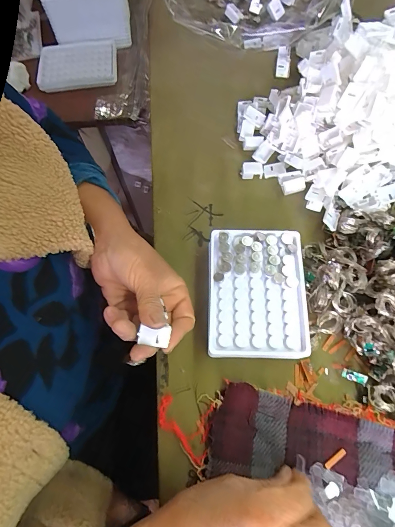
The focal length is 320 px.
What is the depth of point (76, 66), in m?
0.532
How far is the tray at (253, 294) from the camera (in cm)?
32.9
